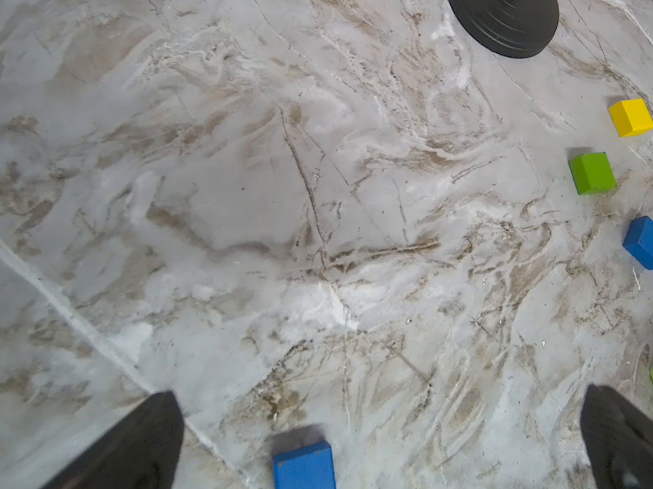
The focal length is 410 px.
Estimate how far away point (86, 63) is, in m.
0.246
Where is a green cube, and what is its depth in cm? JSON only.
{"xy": [590, 168], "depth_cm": 33.8}
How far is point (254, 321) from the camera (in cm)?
23.3
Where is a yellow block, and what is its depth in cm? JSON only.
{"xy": [630, 113], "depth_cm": 37.8}
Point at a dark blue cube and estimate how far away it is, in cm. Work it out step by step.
Position in the image: (302, 468)
Endpoints: (275, 488), (335, 481)
Size in the image = √((335 - 275)² + (488 - 481)²) = 60 px
Real size ≈ 3.0 cm
Depth = focal length × real size / size in the image = 410 × 3.0 / 60 = 20.5 cm
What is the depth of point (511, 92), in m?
0.356
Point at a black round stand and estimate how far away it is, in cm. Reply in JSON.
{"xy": [510, 18], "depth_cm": 36.1}
